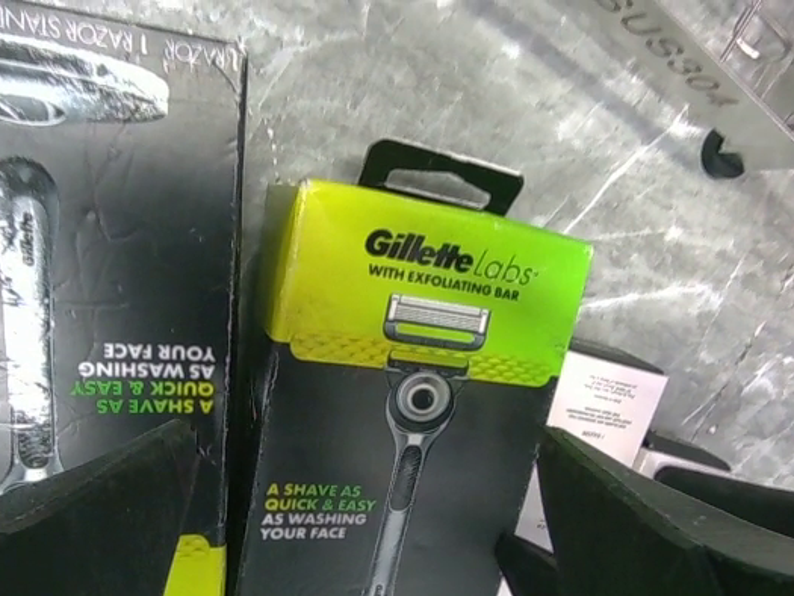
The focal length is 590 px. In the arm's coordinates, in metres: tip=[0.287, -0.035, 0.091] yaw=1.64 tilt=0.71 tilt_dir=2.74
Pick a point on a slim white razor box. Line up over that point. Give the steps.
Slim white razor box: pixel (608, 392)
Going straight down, the gripper lands at: (335, 402)
Offset right in the image ≈ 0.115 m
Offset up in the image ≈ -0.014 m
Image right, in the arm's axes = (cos(yaw), sin(yaw)) = (cos(1.64), sin(1.64)) = (-0.069, 0.998)
Image up, in the arm's axes = (-sin(yaw), cos(yaw)) = (-0.998, -0.069)
Move = offset right · image right + offset up · image up = 0.115 · (-0.069, 0.998) + (-0.014) · (-0.998, -0.069) = (0.006, 0.116) m
Target = tip + move = (0.287, -0.035) + (0.006, 0.116) = (0.293, 0.081) m
Distance to move = √(0.006² + 0.116²) = 0.116 m
Lined up before the move (within 0.02 m)? 0.116 ≥ 0.02, so no
